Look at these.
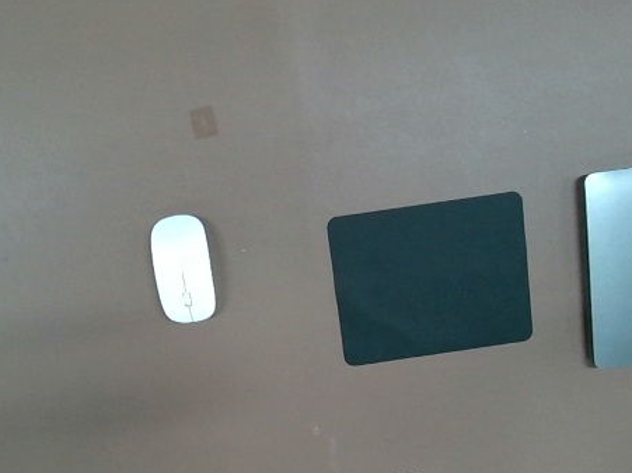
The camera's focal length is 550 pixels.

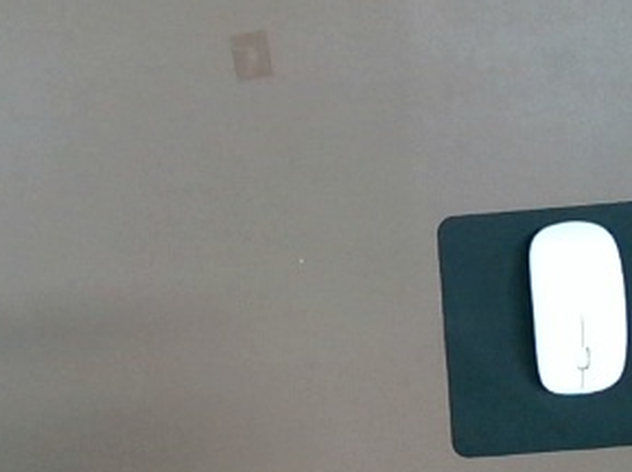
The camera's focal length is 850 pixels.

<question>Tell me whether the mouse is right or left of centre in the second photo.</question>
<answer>right</answer>
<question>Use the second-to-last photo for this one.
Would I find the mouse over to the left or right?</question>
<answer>left</answer>
